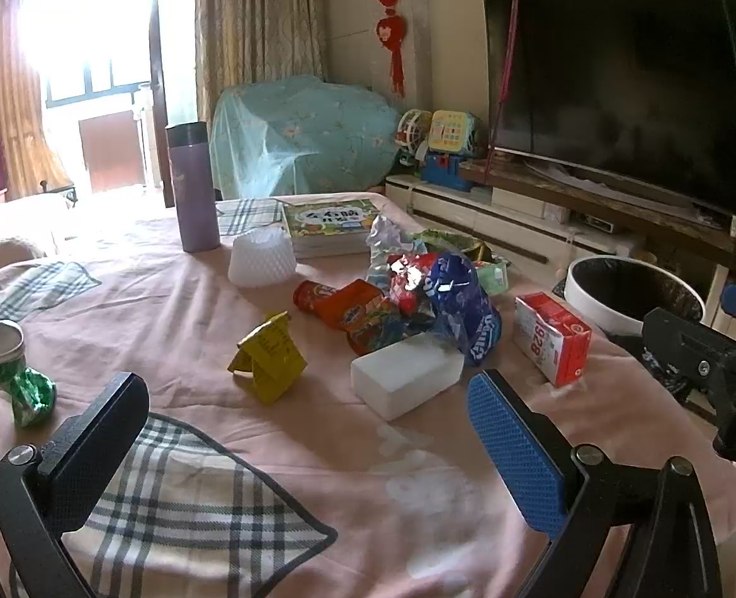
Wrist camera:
[request] how far away is the plaid cloth @ <191, 528> from the camera in this shot
A rough figure will do. Write numbers in words.
[reply] eighteen centimetres
[request] Is the white foam block @ <407, 376> set back farther from the camera than the purple flask @ <192, 189>? (yes/no)
[reply] no
[request] The blue wrapper @ <468, 311> is how far from the camera? A rough figure will do. Write numbers in words.
[reply] twenty-nine centimetres
[request] How far does the black liner @ <634, 293> lie from the point of view of this shot? A rough figure will do. Write numbers in words.
[reply] forty-seven centimetres
[request] How distant is the plaid cloth @ <191, 528> from the white foam block @ <407, 376>? A rough figure will do. Write numbers in words.
[reply] seventeen centimetres
[request] From the camera, how far is the red carton @ <553, 338>? A rough figure will do. Write numbers in words.
[reply] twenty-nine centimetres
[request] The pink cloth @ <209, 301> is how far from the camera? A rough figure will do. Write numbers in words.
[reply] forty-one centimetres
[request] distance from camera to the spot at <199, 428>? A rough figure will do. Write numbers in words.
[reply] twenty-five centimetres
